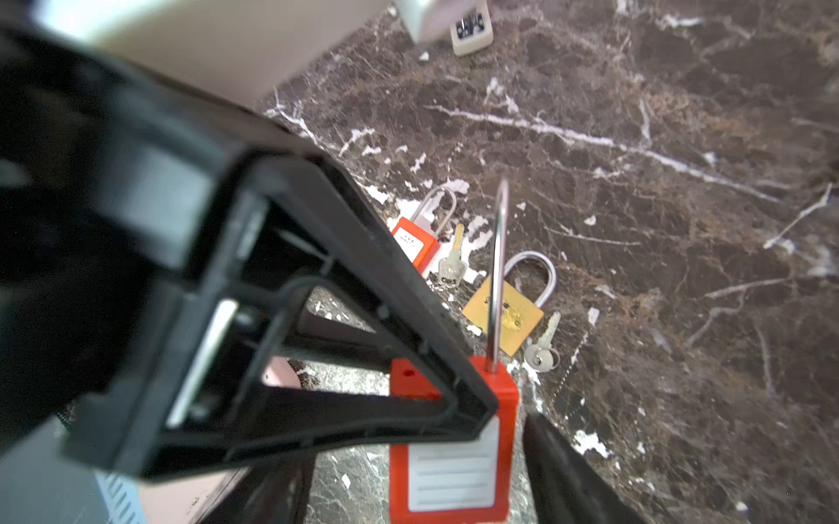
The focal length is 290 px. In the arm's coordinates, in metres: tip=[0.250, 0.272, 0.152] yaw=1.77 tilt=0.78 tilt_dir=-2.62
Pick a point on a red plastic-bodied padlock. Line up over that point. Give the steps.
Red plastic-bodied padlock: pixel (417, 243)
Spot straight below the gripper: (414, 431)
Offset right in the image: about -0.036 m
Offset up in the image: about 0.103 m
Image right, in the arm's axes = (cos(yaw), sin(yaw)) = (cos(1.77), sin(1.77)) = (-0.198, 0.980)
Image up, in the arm's axes = (-sin(yaw), cos(yaw)) = (-0.980, -0.198)
Move = offset right * image right + offset up * image up = -0.036 * (-0.198, 0.980) + 0.103 * (-0.980, -0.198) = (-0.094, -0.056) m
Target = tip + move = (0.250, 0.272) + (-0.094, -0.056) = (0.156, 0.216) m
Length of the move = sqrt((-0.094)^2 + (-0.056)^2) = 0.109 m
Lined up before the move (within 0.02 m)? 0.109 >= 0.02, so no
